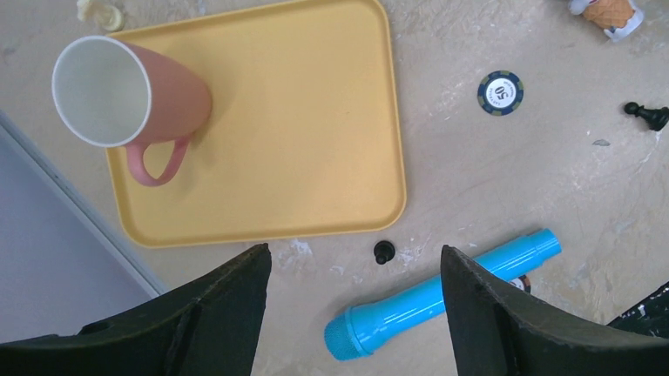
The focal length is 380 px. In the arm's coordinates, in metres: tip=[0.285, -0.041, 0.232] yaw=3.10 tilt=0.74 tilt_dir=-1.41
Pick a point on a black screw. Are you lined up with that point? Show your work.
Black screw: at (383, 248)
Spot straight below the gripper: (404, 194)
Offset right in the picture ≈ -0.020 m
Offset up in the picture ≈ -0.055 m
Picture right, in the arm's axes = (cos(yaw), sin(yaw)) = (cos(3.10), sin(3.10)) = (-0.999, 0.042)
Picture up, in the arm's axes = (-sin(yaw), cos(yaw)) = (-0.042, -0.999)
Move = offset right · picture right + offset up · picture up = -0.020 · (-0.999, 0.042) + (-0.055) · (-0.042, -0.999) = (0.022, 0.054) m
Goal = tip + move = (0.285, -0.041) + (0.022, 0.054) = (0.307, 0.013) m
Length of the move = √(0.022² + 0.054²) = 0.058 m
Lined up (within 0.02 m)? 0.058 ≥ 0.02, so no
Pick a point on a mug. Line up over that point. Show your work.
Mug: at (131, 98)
Spot straight below the gripper: (404, 194)
Offset right in the picture ≈ -0.222 m
Offset up in the picture ≈ 0.082 m
Picture right, in the arm's axes = (cos(yaw), sin(yaw)) = (cos(3.10), sin(3.10)) = (-0.999, 0.042)
Picture up, in the arm's axes = (-sin(yaw), cos(yaw)) = (-0.042, -0.999)
Move = offset right · picture right + offset up · picture up = -0.222 · (-0.999, 0.042) + 0.082 · (-0.042, -0.999) = (0.218, -0.091) m
Goal = tip + move = (0.285, -0.041) + (0.218, -0.091) = (0.503, -0.132) m
Length of the move = √(0.218² + (-0.091)²) = 0.236 m
Lined up before moving (within 0.02 m)? 0.236 ≥ 0.02, so no
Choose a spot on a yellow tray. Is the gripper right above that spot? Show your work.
Yellow tray: at (291, 172)
Spot straight below the gripper: (404, 194)
Offset right in the picture ≈ -0.114 m
Offset up in the picture ≈ 0.017 m
Picture right, in the arm's axes = (cos(yaw), sin(yaw)) = (cos(3.10), sin(3.10)) = (-0.999, 0.042)
Picture up, in the arm's axes = (-sin(yaw), cos(yaw)) = (-0.042, -0.999)
Move = offset right · picture right + offset up · picture up = -0.114 · (-0.999, 0.042) + 0.017 · (-0.042, -0.999) = (0.113, -0.022) m
Goal = tip + move = (0.285, -0.041) + (0.113, -0.022) = (0.398, -0.063) m
Length of the move = √(0.113² + (-0.022)²) = 0.115 m
Lined up (within 0.02 m)? 0.115 ≥ 0.02, so no
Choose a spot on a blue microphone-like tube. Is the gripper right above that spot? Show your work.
Blue microphone-like tube: at (357, 332)
Spot straight below the gripper: (404, 194)
Offset right in the picture ≈ -0.038 m
Offset up in the picture ≈ -0.126 m
Picture right, in the arm's axes = (cos(yaw), sin(yaw)) = (cos(3.10), sin(3.10)) = (-0.999, 0.042)
Picture up, in the arm's axes = (-sin(yaw), cos(yaw)) = (-0.042, -0.999)
Move = offset right · picture right + offset up · picture up = -0.038 · (-0.999, 0.042) + (-0.126) · (-0.042, -0.999) = (0.043, 0.124) m
Goal = tip + move = (0.285, -0.041) + (0.043, 0.124) = (0.328, 0.083) m
Length of the move = √(0.043² + 0.124²) = 0.131 m
Lined up (within 0.02 m)? 0.131 ≥ 0.02, so no
